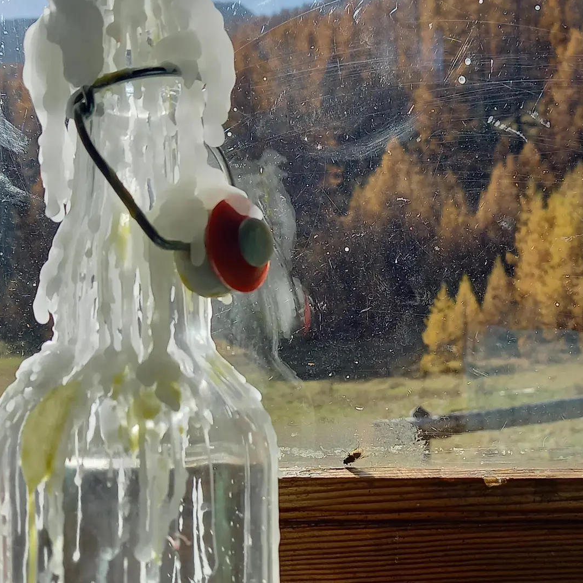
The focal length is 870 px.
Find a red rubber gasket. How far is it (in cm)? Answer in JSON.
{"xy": [230, 250], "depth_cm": 22.7}
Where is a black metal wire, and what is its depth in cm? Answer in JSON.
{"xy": [88, 107], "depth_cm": 23.6}
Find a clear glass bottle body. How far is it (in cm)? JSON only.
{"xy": [140, 492], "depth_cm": 23.4}
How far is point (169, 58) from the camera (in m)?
0.24
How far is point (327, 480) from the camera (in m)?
0.33
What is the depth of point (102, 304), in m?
0.24
